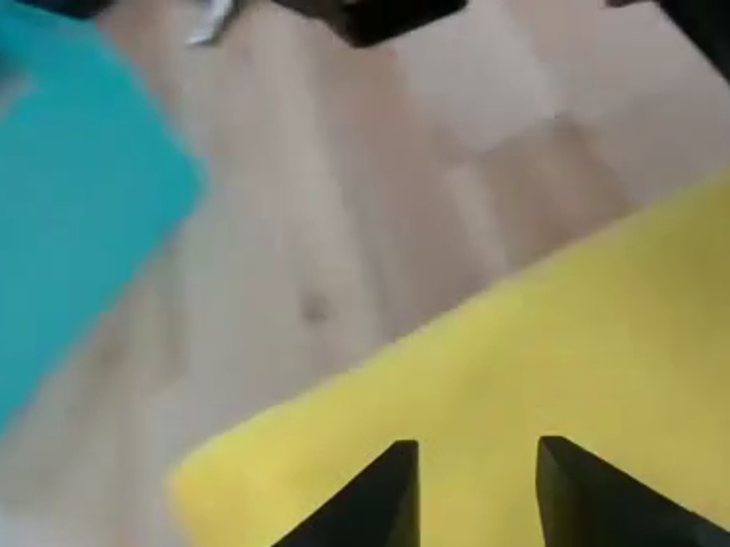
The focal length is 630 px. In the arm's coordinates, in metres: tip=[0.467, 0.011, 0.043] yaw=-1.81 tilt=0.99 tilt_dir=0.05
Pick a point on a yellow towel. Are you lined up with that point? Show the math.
Yellow towel: pixel (693, 347)
Spot straight below the gripper: (534, 531)
Offset right in the picture: about 0.042 m
Offset up in the picture: about 0.036 m
Picture right, in the arm's axes = (cos(yaw), sin(yaw)) = (cos(-1.81), sin(-1.81)) = (-0.237, -0.972)
Picture up, in the arm's axes = (-sin(yaw), cos(yaw)) = (0.972, -0.237)
Move = offset right * picture right + offset up * picture up = 0.042 * (-0.237, -0.972) + 0.036 * (0.972, -0.237) = (0.025, -0.049) m
New position = tip + move = (0.467, 0.011) + (0.025, -0.049) = (0.492, -0.038) m
Length of the move = sqrt(0.025^2 + (-0.049)^2) = 0.055 m
Lined up (within 0.02 m)? 0.055 >= 0.02, so no
